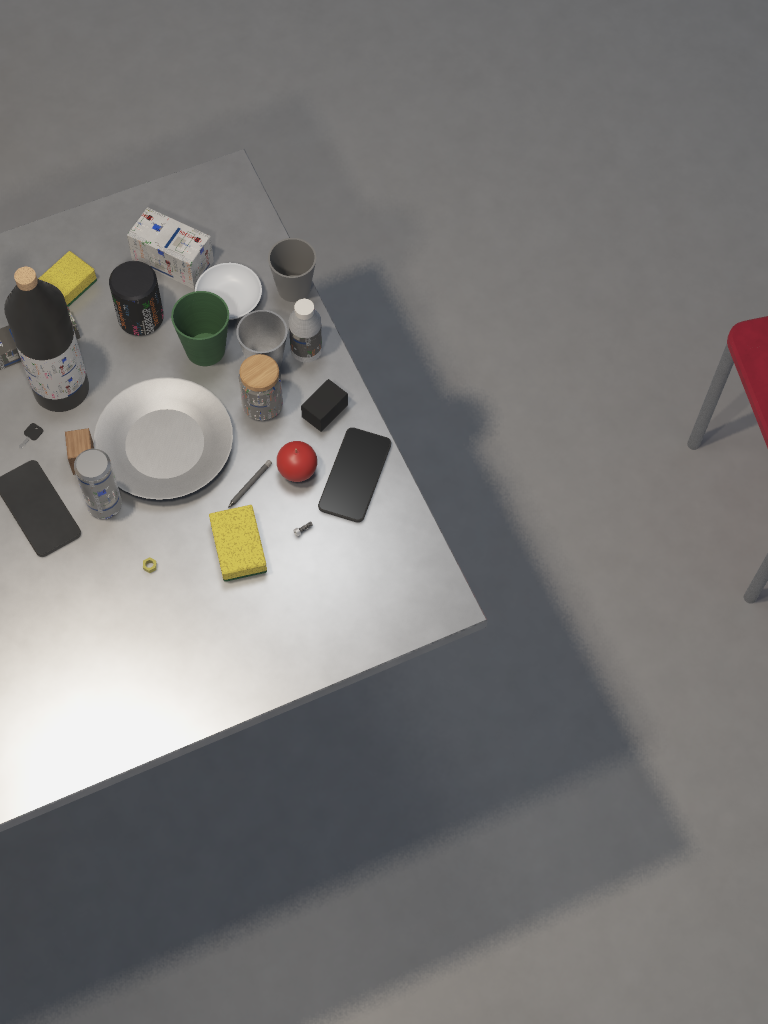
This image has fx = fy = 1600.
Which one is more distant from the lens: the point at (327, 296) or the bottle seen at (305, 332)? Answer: The point at (327, 296) is the more distant one.
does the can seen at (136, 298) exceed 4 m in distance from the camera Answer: no
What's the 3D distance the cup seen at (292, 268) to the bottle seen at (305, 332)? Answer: That's roughly 0.18 m.
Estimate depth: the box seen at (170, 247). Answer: 2.56 m.
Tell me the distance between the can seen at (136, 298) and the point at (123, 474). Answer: Straight line: 0.27 m.
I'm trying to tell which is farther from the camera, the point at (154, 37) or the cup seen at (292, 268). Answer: The farther one is the point at (154, 37).
